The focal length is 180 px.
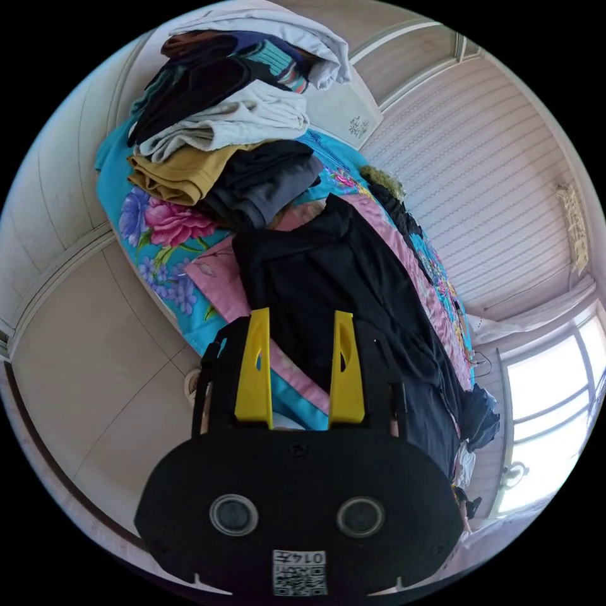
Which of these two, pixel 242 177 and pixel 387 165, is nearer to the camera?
pixel 242 177

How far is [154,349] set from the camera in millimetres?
585

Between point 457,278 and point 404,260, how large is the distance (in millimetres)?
1987

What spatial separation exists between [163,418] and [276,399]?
66.0 cm

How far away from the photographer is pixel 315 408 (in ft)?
0.895

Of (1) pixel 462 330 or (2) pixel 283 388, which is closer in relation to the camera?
(2) pixel 283 388

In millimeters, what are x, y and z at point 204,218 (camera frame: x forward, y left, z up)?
(237, 164, 146)

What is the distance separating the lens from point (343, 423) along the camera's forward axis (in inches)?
2.35

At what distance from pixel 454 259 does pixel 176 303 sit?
2.659 meters

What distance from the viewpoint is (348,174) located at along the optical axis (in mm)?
816

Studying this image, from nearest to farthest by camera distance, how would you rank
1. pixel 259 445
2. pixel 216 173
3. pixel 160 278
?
1. pixel 259 445
2. pixel 216 173
3. pixel 160 278

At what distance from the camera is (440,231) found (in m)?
1.664

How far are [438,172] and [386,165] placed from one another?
606mm

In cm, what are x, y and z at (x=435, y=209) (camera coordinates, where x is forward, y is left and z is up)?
(154.4, -151.0, 115.1)

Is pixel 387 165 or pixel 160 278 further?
pixel 387 165

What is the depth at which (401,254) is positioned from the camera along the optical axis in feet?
2.282

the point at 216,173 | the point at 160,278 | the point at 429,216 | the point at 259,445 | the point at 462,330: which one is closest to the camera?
the point at 259,445

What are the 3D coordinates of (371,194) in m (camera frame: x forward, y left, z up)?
(0.913, -0.401, 0.703)

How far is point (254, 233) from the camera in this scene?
0.765 ft

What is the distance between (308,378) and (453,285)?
265.2cm

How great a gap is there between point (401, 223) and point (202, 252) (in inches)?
46.04

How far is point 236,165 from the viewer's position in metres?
0.196

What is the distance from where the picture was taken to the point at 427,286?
2.690ft
